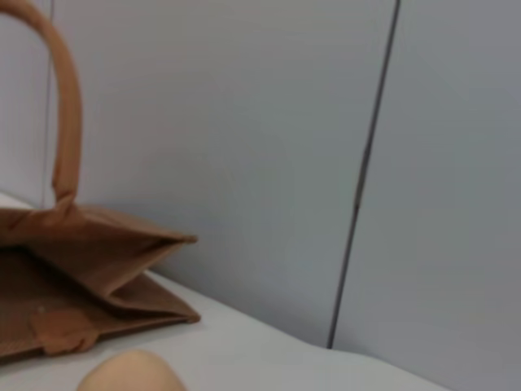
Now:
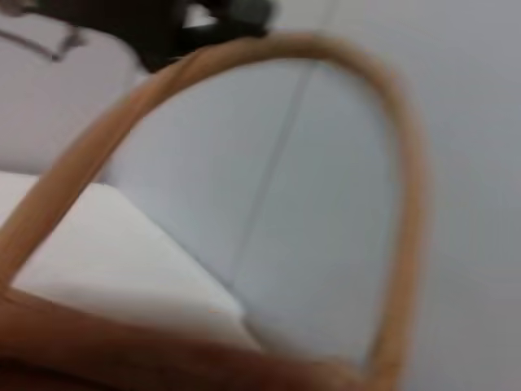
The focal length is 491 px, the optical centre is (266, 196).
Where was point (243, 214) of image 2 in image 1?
[29, 141]
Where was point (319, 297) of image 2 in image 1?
[111, 193]
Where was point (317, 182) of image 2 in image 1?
[86, 92]
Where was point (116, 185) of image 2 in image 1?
out of view
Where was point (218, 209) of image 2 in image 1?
[5, 143]
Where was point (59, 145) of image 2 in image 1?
out of view
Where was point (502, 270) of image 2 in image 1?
[230, 123]
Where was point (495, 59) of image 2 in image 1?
out of view
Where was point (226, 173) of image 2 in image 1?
[3, 106]
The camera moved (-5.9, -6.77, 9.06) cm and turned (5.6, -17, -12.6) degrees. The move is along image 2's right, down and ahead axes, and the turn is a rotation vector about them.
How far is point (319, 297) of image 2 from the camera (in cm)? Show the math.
Same point in image 1: (111, 193)
Lens distortion: small
Corrected for the turn = (111, 193) rotated by (-5.6, 17, 12.6) degrees = (259, 223)
Disparity in y = 223 − 297 = -74 px
Pixels from centre = 223 − 196 = 27 px
Depth = (focal length × move down − pixels from centre × move ahead) / disparity = (491 × (-6.77) − 27 × 9.06) / (-74) = (-3324.07 − 244.62) / (-74) = -3568.69 / (-74) = 48.2 cm
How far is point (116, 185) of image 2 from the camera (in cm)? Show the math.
Same point in image 1: out of view, so can't triangulate
Estimated depth ≈ 83.7 cm
